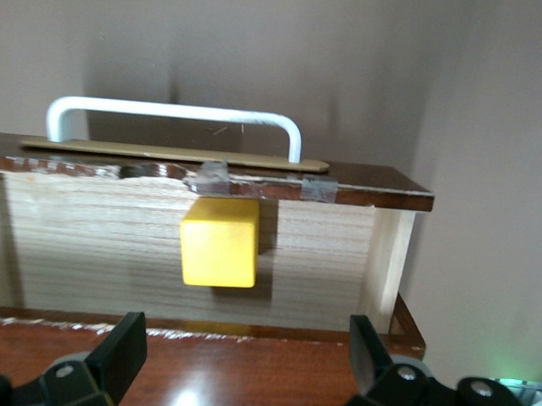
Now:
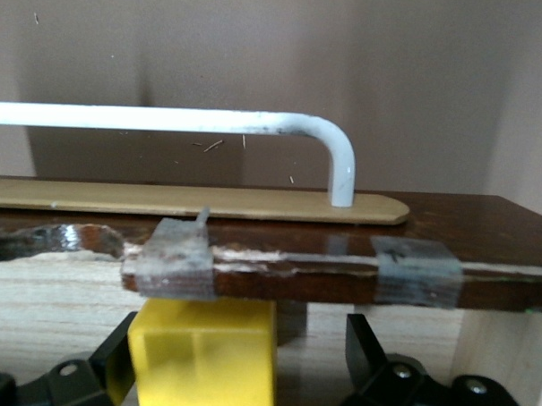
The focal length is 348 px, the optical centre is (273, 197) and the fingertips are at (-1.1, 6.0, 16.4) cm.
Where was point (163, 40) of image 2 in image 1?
[189, 55]
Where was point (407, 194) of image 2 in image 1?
[336, 162]
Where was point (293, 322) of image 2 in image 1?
[268, 238]
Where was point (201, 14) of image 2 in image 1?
[216, 39]
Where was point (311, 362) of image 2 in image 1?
[279, 265]
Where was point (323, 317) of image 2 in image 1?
[287, 236]
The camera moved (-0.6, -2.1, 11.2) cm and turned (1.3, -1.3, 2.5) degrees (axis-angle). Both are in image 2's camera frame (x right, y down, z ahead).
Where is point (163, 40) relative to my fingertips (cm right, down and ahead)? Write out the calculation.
Match in image 1: (189, 55)
Lens distortion: small
Without the rotation = (189, 55) rotated by (-1.3, 1.3, -2.5) degrees = (192, 68)
Parallax in x = 192 − 163 = 29 px
Pixels from centre = 192 − 273 = -81 px
Depth = (focal length × move right − pixels from centre × move ahead) / parallax = (348 × (-0.6) − (-81) × 11.2) / 29 = (-208.8 − (-907.2)) / 29 = 698.4 / 29 = 24.1 cm
Right of the camera ≈ -7.7 cm
Down from the camera ≈ -11.0 cm
Offset = (right, down, depth) − fingertips = (-7.7, -11.0, 24.1) − (-1.1, 6.0, 16.4) = (-6.6, -17.0, 7.7) cm
Is that point where the fingertips would close? no
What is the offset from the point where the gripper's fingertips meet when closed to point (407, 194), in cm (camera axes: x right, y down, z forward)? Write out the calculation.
Match in image 1: (336, 162)
Lens distortion: small
Without the rotation = (336, 162) rotated by (-1.3, 1.3, -2.5) degrees = (343, 167)
Parallax in x = 343 − 407 = -64 px
Pixels from centre = 343 − 273 = 70 px
Depth = (focal length × move right − pixels from centre × move ahead) / parallax = (348 × (-0.6) − 70 × 11.2) / (-64) = (-208.8 − 784) / (-64) = -992.8 / (-64) = 15.5 cm
Right of the camera = (x − centre x) × depth / focal length = (407 − 273) × 15.5 / 348 = 6.0 cm
Down from the camera = (y − centre y) × depth / focal length = (194 − 197) × 15.5 / 348 = -0.1 cm
Offset = (right, down, depth) − fingertips = (6.0, -0.1, 15.5) − (-1.1, 6.0, 16.4) = (7.1, -6.1, -0.9) cm
Is that point where the fingertips would close? no
